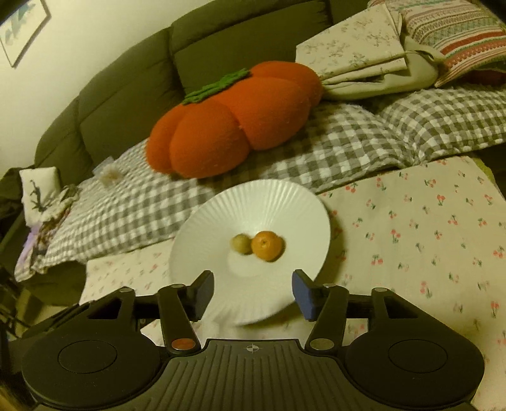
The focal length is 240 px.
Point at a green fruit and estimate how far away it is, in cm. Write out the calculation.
Position in the image: (241, 243)
Opposite edges: (240, 234), (241, 254)
Size in pixels = sqrt((241 - 240)**2 + (254 - 234)**2) = 20 px
Real size ~ 2.5 cm
Depth = focal length * real size / size in pixels = 240 * 2.5 / 20 = 30.0 cm
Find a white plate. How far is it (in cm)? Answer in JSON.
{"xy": [252, 289], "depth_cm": 26.0}
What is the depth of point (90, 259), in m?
0.462
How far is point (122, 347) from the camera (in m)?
0.050
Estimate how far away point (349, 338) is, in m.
0.178
